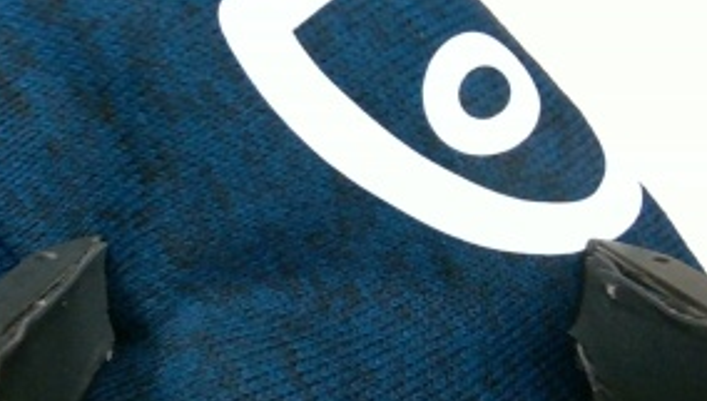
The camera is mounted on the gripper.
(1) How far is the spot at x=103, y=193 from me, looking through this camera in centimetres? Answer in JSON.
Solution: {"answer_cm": 9.1}
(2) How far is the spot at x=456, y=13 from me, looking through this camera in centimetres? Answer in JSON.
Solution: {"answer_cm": 12.6}
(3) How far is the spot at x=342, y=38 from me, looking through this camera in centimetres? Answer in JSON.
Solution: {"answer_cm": 11.5}
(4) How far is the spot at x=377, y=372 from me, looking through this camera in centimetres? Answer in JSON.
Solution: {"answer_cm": 9.1}
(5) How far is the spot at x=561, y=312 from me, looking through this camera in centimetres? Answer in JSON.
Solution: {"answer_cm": 10.3}
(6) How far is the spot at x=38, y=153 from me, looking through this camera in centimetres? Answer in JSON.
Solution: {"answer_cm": 9.5}
